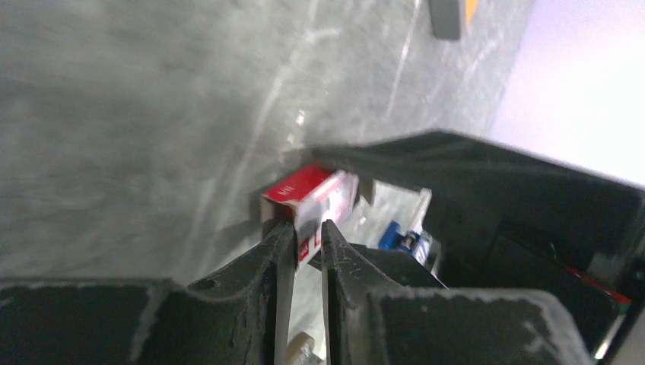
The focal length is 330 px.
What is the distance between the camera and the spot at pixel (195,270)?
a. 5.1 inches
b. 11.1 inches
a

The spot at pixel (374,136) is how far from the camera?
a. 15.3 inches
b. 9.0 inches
b

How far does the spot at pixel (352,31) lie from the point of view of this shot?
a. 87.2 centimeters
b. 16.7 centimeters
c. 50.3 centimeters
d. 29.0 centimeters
b

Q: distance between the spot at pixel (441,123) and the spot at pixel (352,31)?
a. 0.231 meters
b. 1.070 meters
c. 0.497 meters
a

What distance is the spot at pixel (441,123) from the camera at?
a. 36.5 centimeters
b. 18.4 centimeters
a

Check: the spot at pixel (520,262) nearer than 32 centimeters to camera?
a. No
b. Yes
b

